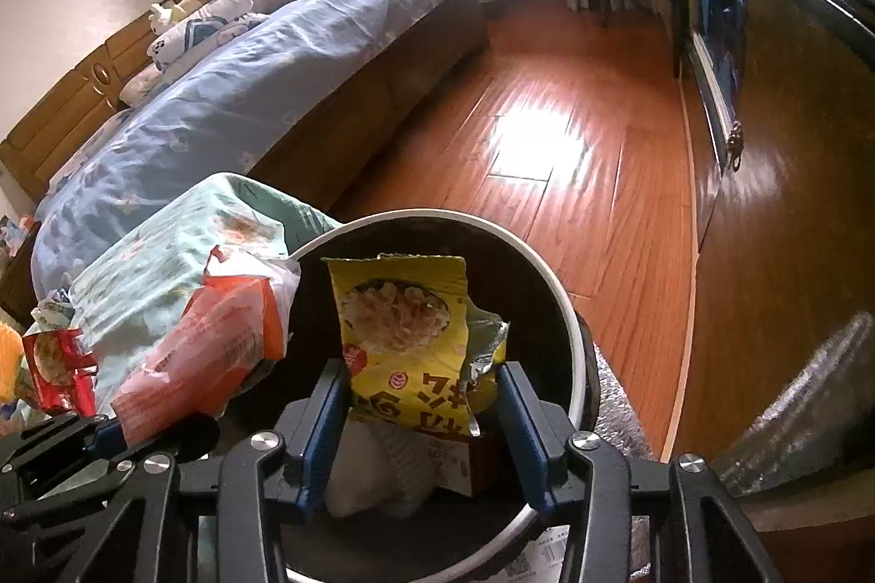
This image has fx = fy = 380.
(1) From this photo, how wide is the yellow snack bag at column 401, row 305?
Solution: Around 4 cm across.
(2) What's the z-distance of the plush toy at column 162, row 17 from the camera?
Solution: That's 117 cm.
